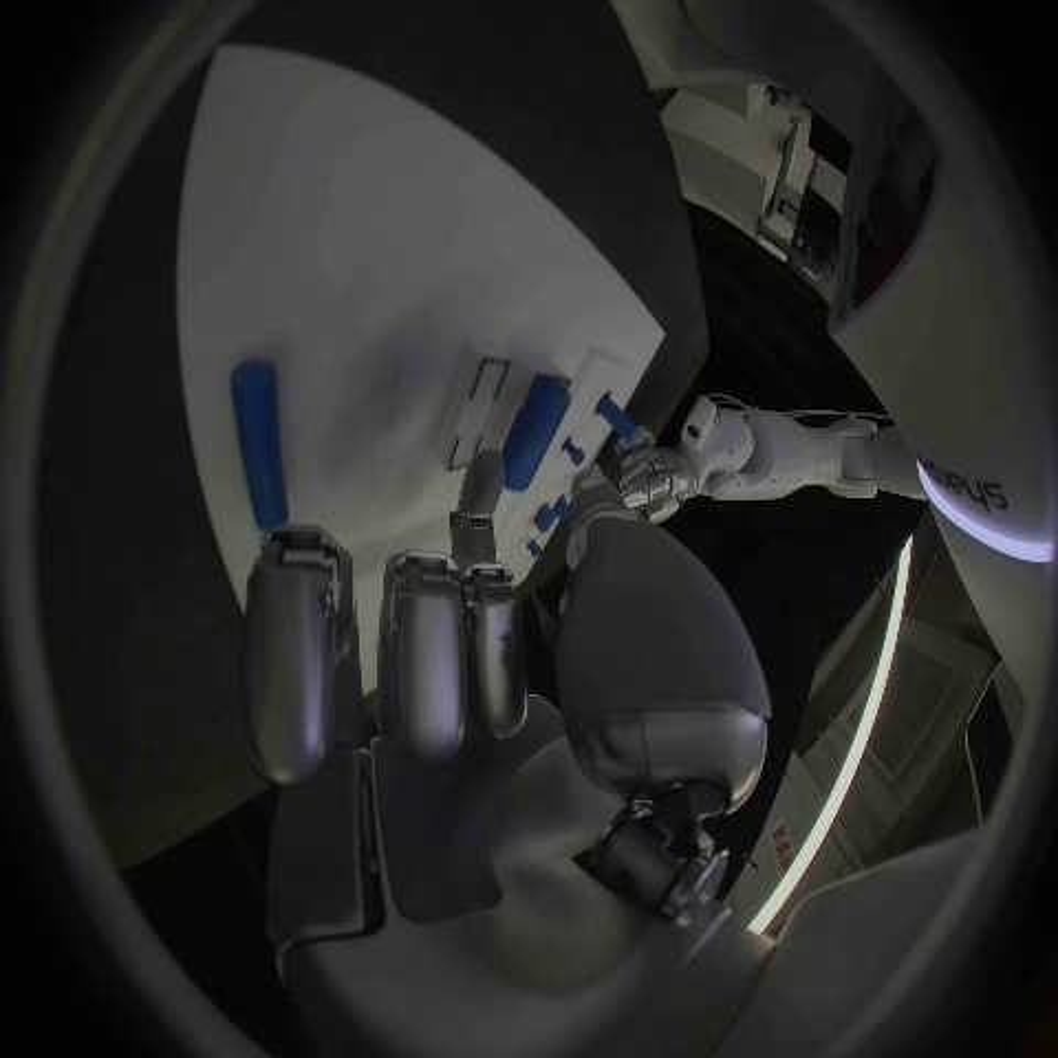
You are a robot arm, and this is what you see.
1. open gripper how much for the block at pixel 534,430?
About 0.9 in.
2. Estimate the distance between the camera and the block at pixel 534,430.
Roughly 6.5 in.
